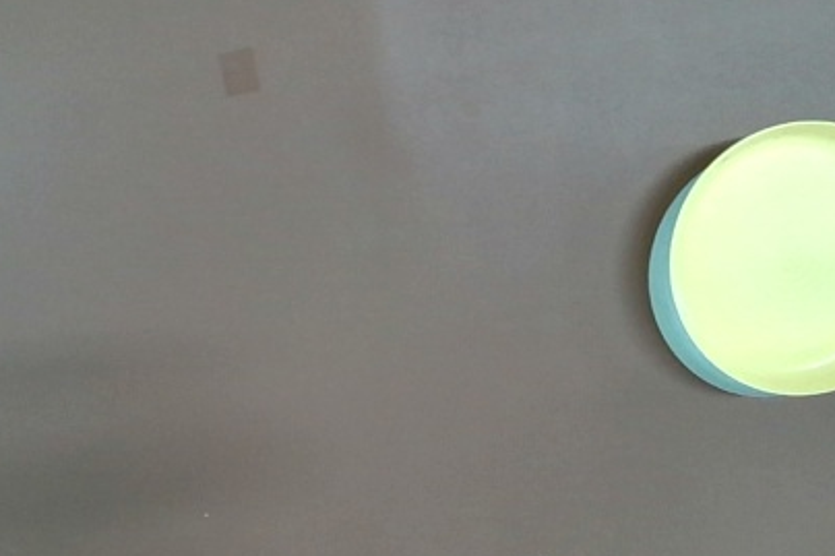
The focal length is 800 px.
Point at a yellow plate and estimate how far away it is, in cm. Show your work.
Position in the image: (805, 249)
Opposite edges: (806, 122), (806, 393)
Size in pixels = 393 − 122 = 271 px
Physical size ≈ 18.7 cm
Distance = focal length × physical size ÷ size in pixels = 800 × 18.7 ÷ 271 = 55.2 cm
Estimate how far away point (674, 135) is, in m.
0.562
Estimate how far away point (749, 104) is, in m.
0.560
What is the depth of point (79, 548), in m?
0.590
